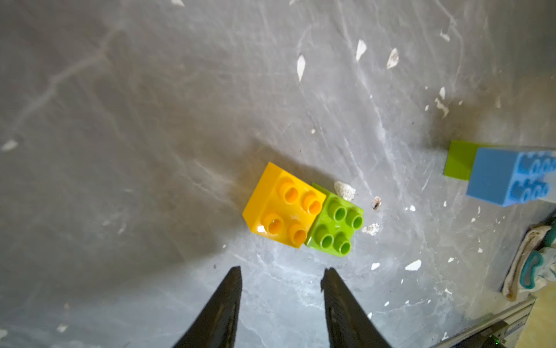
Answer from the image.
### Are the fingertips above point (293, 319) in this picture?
yes

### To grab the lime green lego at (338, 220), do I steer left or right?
right

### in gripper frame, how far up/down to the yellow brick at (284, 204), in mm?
29 up

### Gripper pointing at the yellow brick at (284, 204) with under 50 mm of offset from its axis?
yes

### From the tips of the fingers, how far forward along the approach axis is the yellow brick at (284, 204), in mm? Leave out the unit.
17

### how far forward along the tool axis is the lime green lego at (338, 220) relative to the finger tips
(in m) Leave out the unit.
0.022

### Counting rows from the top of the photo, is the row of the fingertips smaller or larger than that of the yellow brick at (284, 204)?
larger

